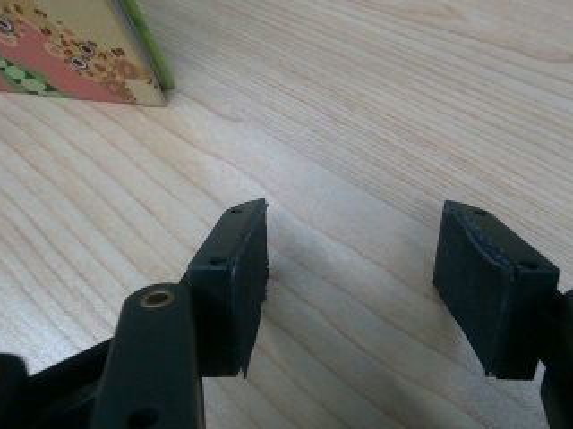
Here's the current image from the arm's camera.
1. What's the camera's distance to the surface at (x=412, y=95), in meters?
approximately 0.139 m
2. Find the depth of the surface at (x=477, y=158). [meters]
approximately 0.124 m
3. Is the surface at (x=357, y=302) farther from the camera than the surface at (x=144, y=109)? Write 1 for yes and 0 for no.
0
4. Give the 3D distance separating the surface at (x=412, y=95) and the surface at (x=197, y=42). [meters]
approximately 0.091 m
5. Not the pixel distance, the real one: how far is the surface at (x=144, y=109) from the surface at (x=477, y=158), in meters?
approximately 0.120 m
